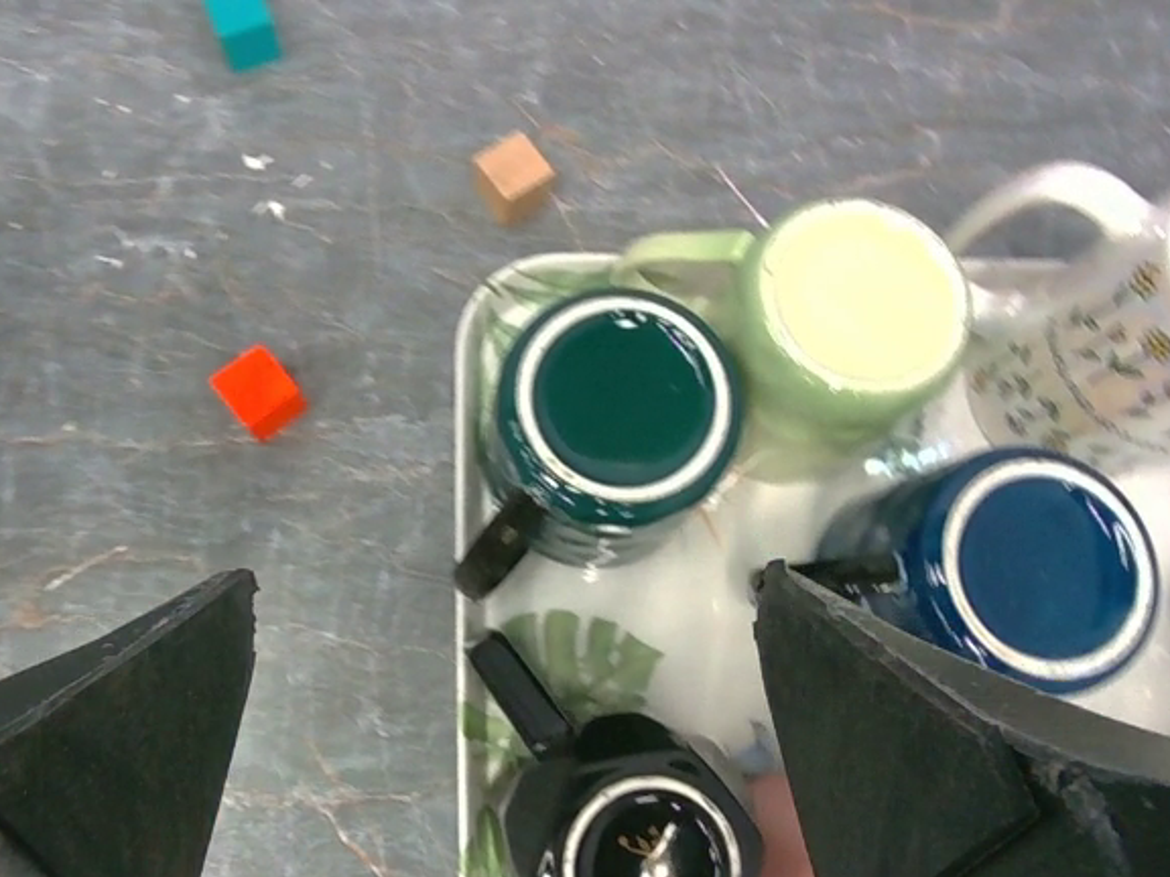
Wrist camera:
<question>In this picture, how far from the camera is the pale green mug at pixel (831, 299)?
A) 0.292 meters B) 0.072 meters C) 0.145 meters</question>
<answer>A</answer>
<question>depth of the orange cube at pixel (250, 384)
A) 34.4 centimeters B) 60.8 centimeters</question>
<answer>A</answer>
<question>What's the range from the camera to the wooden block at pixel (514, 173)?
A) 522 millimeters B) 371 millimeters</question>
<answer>B</answer>
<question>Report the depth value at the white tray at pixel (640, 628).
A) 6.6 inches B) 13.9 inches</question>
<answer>B</answer>
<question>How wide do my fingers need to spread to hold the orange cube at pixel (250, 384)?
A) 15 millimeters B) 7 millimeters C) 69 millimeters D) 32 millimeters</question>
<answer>D</answer>
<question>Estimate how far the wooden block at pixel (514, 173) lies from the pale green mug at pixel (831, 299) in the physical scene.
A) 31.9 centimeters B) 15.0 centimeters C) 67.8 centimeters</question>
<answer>B</answer>
